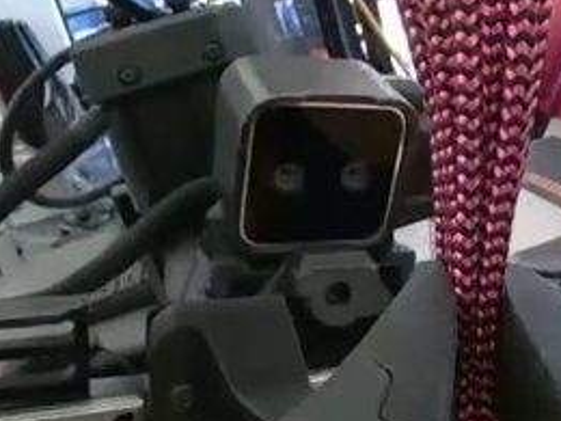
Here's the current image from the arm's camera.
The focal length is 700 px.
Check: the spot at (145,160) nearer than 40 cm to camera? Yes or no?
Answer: yes
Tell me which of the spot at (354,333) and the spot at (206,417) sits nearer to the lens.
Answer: the spot at (206,417)
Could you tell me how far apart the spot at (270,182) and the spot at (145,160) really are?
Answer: approximately 6.8 cm
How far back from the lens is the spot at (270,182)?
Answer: approximately 18.5 cm
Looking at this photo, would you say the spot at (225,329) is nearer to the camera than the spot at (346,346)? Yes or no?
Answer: yes
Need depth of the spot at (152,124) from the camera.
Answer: approximately 23.7 cm
